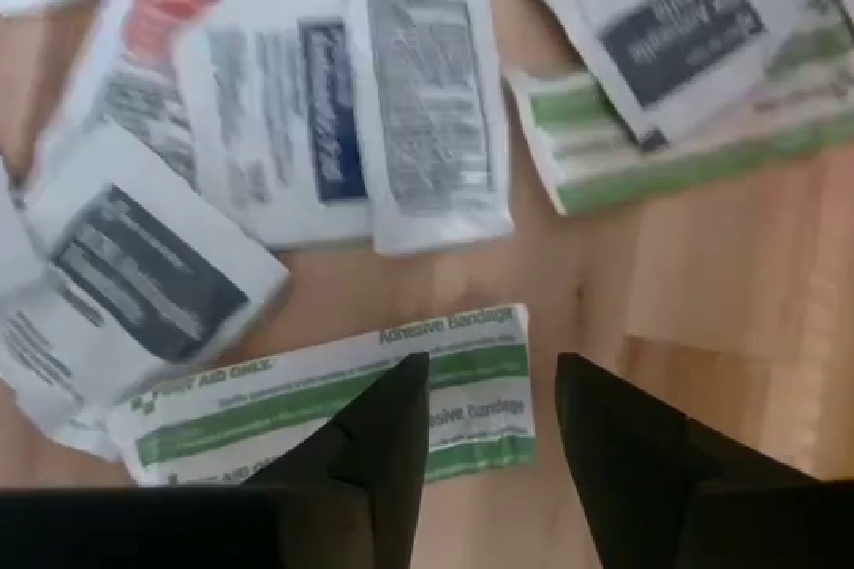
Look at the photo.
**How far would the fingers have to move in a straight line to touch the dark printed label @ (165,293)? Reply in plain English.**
The separation between the fingertips and the dark printed label @ (165,293) measures 0.069 m.

